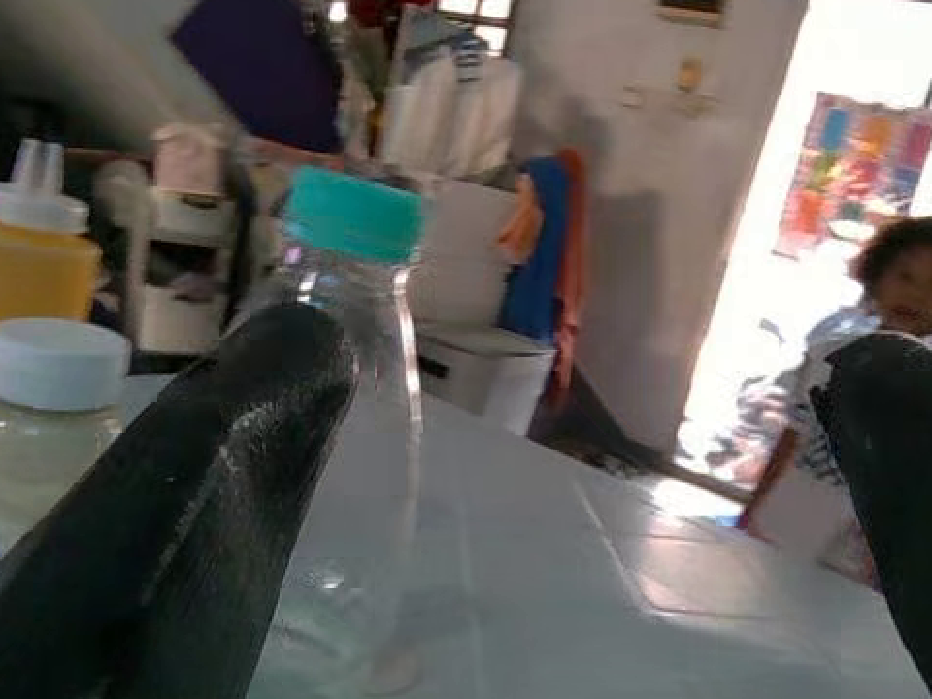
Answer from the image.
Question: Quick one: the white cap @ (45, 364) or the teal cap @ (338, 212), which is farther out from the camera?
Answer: white cap

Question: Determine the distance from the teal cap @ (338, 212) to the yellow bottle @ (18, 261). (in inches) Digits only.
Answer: 9.0

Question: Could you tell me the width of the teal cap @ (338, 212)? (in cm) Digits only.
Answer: 1.5

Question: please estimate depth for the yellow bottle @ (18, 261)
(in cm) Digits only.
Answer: 31.6

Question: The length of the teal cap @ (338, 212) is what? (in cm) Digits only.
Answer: 2.8

